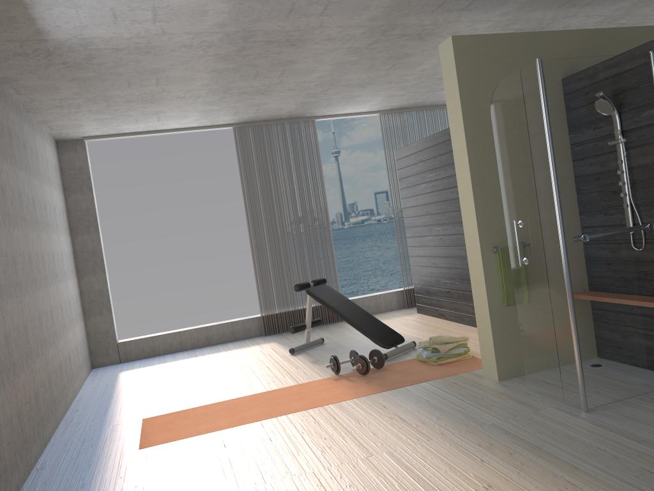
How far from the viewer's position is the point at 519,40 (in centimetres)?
420

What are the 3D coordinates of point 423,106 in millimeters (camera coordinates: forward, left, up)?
(7928, -1345, 1944)

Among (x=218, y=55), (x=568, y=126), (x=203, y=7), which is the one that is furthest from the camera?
(x=218, y=55)

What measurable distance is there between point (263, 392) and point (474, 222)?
2.21 metres

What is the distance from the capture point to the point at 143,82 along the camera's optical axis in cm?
494

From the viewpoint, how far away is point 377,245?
37.0m

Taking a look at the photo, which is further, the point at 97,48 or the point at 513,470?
the point at 97,48

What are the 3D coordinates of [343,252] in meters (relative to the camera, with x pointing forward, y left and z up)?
(37.58, -1.08, -0.49)

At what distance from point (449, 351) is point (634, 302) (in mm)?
1702

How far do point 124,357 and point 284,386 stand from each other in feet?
9.85

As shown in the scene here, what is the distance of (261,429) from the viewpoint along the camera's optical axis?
12.6ft

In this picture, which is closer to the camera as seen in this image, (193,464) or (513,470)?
(513,470)

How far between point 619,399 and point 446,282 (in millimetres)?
3233

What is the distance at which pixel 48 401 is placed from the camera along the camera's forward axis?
14.5 ft

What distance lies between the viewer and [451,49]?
4.07 meters

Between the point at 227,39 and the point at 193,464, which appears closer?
the point at 193,464

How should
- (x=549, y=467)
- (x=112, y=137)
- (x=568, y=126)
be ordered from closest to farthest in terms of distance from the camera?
(x=549, y=467), (x=568, y=126), (x=112, y=137)

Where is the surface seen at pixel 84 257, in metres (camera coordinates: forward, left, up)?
(6.83, 2.92, -0.15)

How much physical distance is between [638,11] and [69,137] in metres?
6.03

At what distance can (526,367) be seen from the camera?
3805 millimetres

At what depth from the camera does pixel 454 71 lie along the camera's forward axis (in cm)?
407

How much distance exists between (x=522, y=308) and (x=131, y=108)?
4236mm

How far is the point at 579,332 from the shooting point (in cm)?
331
